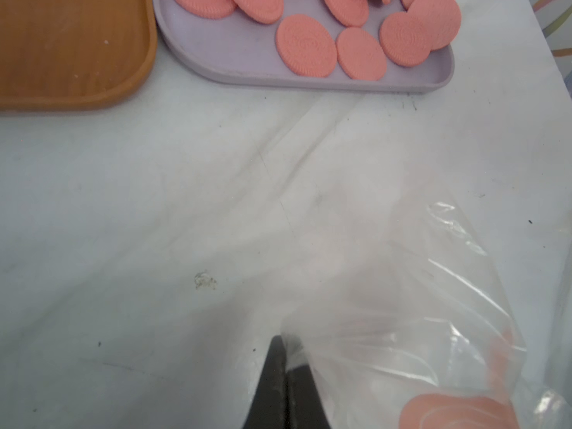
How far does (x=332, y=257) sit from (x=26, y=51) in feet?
0.554

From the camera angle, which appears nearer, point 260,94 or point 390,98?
point 260,94

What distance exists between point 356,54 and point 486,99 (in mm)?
149

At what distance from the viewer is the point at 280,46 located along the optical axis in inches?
6.20

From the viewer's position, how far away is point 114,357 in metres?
0.106

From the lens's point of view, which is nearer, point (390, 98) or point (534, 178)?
point (390, 98)

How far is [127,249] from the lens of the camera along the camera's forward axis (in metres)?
0.114

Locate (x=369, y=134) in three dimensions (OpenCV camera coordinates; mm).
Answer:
(57, -52, 177)

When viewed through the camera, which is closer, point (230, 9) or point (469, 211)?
point (230, 9)

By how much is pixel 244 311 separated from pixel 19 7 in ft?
0.535

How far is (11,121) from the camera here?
107 mm

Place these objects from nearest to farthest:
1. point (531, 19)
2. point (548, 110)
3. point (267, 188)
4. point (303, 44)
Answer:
point (267, 188) → point (303, 44) → point (548, 110) → point (531, 19)

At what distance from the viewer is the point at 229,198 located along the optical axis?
13.4cm

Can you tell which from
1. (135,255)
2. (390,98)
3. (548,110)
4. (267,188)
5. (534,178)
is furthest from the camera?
(548,110)

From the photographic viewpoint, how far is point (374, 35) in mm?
194

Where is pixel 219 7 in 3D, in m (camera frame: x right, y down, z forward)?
(-0.038, -0.111, 0.146)

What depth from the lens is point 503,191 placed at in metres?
0.220

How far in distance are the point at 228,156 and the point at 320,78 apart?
0.249 feet

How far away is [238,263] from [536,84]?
0.369 m

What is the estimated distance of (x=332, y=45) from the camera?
0.171m

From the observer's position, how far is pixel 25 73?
110 mm

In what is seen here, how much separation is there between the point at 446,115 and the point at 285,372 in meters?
0.223

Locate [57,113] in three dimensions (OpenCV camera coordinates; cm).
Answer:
(-10.0, -4.1, 11.3)
